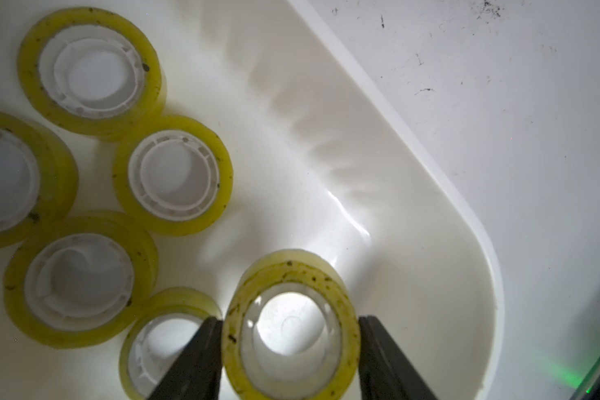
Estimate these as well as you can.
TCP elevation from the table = 0.053m.
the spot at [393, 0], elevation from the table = 0.000m.
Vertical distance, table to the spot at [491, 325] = 0.064m.
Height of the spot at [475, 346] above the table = 0.060m.
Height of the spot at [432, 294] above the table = 0.039m.
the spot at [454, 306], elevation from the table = 0.050m.
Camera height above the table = 0.145m.
